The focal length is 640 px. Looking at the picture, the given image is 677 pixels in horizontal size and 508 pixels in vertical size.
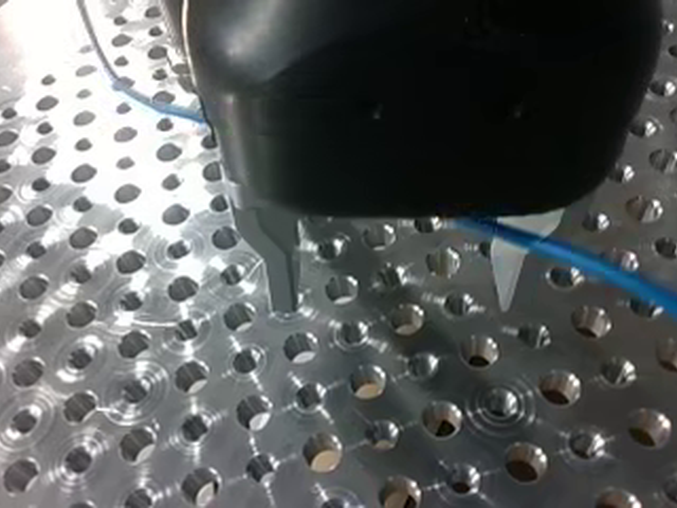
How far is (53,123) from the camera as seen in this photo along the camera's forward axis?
8.75 inches

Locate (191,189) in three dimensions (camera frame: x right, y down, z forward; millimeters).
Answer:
(-44, -19, 194)

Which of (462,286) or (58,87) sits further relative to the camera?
(58,87)

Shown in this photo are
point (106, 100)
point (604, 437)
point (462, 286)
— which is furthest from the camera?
point (106, 100)

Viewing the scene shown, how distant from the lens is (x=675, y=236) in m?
0.161

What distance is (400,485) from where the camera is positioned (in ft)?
0.444

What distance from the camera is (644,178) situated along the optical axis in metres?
0.173

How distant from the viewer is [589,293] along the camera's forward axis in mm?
155

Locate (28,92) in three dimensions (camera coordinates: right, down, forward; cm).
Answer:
(-11.1, -5.8, 23.5)

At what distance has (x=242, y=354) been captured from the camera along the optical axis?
15.8 cm

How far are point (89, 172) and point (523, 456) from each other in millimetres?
153

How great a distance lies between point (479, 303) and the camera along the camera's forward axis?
157 millimetres

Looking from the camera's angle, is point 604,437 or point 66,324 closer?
point 604,437

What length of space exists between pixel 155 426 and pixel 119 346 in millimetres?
26

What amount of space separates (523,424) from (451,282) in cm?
4.0

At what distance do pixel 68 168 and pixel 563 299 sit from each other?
0.154 m

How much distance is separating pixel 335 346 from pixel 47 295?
8.2 centimetres

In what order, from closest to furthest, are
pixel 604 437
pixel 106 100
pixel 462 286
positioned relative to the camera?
1. pixel 604 437
2. pixel 462 286
3. pixel 106 100

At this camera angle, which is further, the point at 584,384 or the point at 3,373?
the point at 3,373

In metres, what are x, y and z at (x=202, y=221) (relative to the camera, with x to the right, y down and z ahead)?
(-0.039, -0.009, 0.186)

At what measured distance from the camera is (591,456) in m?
0.133

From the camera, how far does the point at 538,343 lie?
0.152 metres

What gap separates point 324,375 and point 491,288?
0.047 metres
